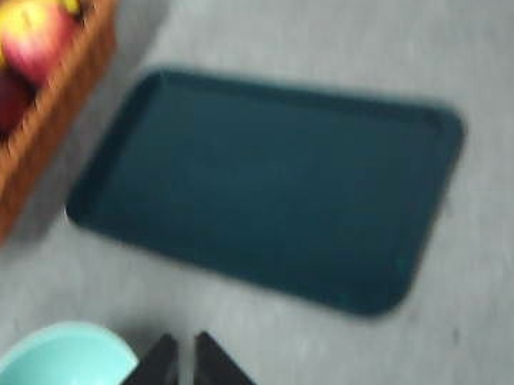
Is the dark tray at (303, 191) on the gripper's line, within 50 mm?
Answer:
no
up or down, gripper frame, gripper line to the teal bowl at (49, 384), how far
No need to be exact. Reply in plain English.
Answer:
Offset is 195 mm down.
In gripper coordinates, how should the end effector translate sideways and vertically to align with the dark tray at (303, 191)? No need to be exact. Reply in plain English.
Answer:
You'd move 83 mm right and 83 mm down.
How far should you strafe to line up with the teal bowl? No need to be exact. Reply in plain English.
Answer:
About 88 mm left, I think.
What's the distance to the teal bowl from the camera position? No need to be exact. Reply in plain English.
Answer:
Depth: 425 mm.
